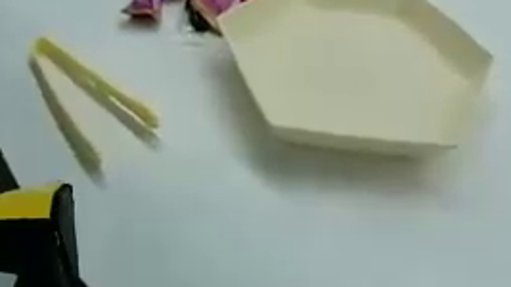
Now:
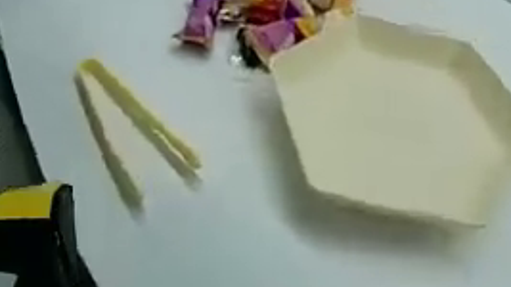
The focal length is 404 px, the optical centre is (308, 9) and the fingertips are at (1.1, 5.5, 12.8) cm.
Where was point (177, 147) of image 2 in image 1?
[134, 110]
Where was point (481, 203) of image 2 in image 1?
[448, 126]
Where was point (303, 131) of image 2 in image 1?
[257, 78]
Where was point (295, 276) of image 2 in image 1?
[266, 219]
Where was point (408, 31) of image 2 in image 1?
out of view
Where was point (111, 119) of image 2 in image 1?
[65, 90]
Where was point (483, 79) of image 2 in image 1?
[433, 21]
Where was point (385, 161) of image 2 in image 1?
[344, 100]
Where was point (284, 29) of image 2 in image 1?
out of view
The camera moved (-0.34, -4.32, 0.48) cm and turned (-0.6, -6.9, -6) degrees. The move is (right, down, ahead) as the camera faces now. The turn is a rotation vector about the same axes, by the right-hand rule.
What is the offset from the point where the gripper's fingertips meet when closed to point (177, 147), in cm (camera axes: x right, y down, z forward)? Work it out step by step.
Match in image 1: (134, 110)
Lens distortion: too large to triangulate
Depth ≈ 25.6 cm
Right of the camera ≈ -9.0 cm
Down from the camera ≈ 9.5 cm
Offset = (right, down, depth) - fingertips = (-9.0, 9.5, 25.6) - (1.1, 5.5, 12.8) = (-10.1, 4.0, 12.8) cm
Is that point where the fingertips would close? no
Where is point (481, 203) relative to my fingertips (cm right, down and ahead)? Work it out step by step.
Match in image 1: (448, 126)
Lens distortion: too large to triangulate
Depth ≈ 23.8 cm
Right of the camera ≈ 11.9 cm
Down from the camera ≈ 13.5 cm
Offset = (right, down, depth) - fingertips = (11.9, 13.5, 23.8) - (1.1, 5.5, 12.8) = (10.8, 8.0, 11.0) cm
Is that point where the fingertips would close? no
